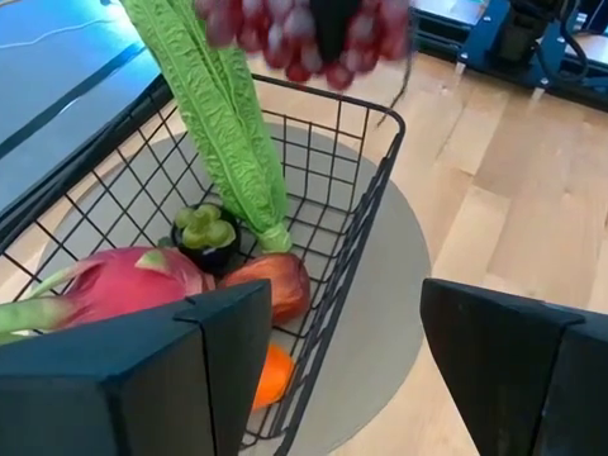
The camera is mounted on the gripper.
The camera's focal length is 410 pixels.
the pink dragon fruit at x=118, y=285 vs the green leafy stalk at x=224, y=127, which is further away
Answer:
green leafy stalk
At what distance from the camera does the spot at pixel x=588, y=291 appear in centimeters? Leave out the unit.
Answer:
38.1
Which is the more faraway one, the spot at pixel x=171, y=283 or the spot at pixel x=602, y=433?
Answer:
spot at pixel x=171, y=283
